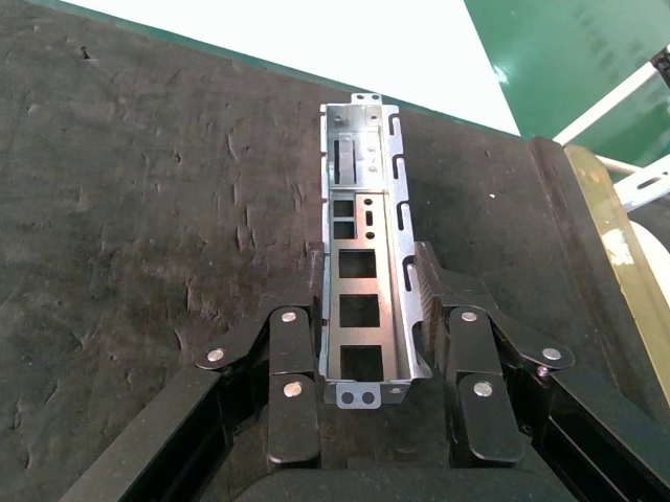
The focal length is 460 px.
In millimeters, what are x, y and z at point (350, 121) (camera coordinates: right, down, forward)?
(7, -58, 205)

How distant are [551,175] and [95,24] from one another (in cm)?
25.4

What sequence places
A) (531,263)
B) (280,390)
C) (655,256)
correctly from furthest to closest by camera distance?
(655,256) → (531,263) → (280,390)

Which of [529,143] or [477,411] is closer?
[477,411]

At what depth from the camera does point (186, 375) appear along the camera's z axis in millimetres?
100

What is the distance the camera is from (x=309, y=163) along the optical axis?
0.207m

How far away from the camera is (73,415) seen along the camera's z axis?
0.405ft

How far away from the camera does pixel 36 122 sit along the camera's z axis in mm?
158

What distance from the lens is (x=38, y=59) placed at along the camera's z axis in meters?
0.169

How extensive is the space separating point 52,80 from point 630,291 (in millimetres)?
289

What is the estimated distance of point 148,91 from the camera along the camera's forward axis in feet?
0.605

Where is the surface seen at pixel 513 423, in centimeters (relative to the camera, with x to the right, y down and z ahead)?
(3.3, 3.2, 8.4)

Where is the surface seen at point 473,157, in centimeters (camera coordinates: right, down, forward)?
(8.0, -5.4, 26.1)

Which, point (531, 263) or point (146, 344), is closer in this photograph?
point (146, 344)

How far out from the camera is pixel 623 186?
41.2cm

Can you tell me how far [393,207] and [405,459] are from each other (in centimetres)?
9.4

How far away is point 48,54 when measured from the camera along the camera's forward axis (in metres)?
0.172

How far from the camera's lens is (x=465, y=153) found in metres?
0.259

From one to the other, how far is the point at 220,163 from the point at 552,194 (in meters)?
0.201

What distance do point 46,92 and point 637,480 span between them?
0.204 m

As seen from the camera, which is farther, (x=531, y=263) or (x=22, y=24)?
(x=531, y=263)

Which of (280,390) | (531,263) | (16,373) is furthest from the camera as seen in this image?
(531,263)
